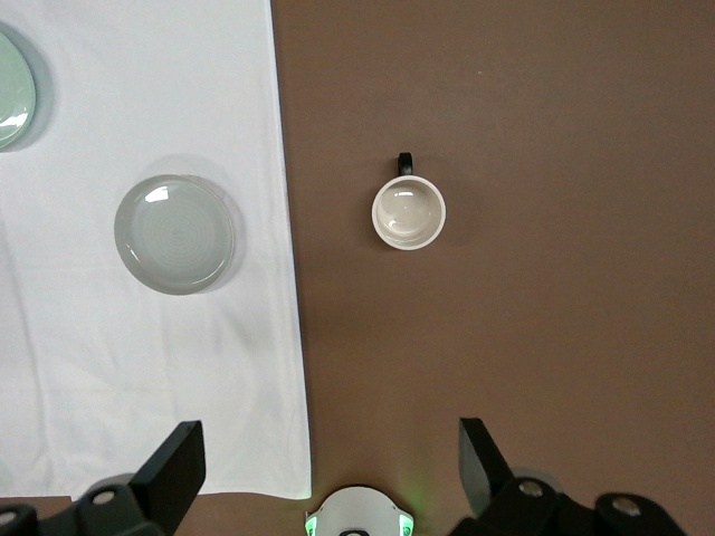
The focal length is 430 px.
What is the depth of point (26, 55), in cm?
62.1
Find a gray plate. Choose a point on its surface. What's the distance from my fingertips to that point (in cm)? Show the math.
Where the fingertips would meet: pixel (331, 427), depth ≈ 16.4 cm
Gray plate: pixel (174, 233), depth ≈ 65.8 cm
Forward = object depth - fingertip depth = 65.8 - 16.4 = 49.4 cm
Right of the fingertips ≈ -27.2 cm
Down from the fingertips ≈ -11.4 cm
Total distance = √(forward² + right² + down²) = √(49.4² + (-27.2)² + (-11.4)²) = 57.5 cm
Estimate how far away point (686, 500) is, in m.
0.71
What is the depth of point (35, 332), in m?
0.71
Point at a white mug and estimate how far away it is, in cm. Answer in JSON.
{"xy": [408, 213], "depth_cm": 63.2}
